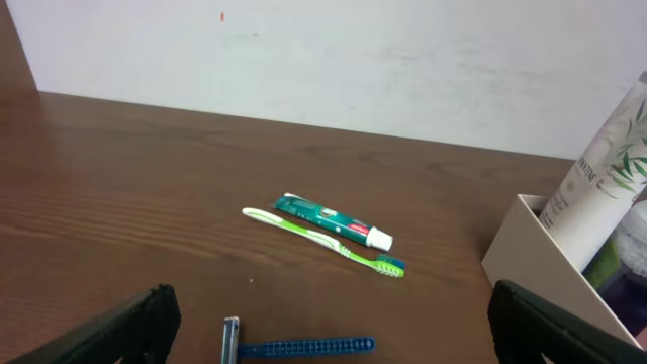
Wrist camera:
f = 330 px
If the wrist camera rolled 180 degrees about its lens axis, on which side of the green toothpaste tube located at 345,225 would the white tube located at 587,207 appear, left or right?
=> Left.
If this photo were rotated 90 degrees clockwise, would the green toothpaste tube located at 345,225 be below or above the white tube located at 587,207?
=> Above.
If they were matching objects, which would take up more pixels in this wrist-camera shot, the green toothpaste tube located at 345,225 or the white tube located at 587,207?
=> The white tube.
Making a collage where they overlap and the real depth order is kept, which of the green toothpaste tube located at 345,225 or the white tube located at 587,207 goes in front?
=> The white tube.
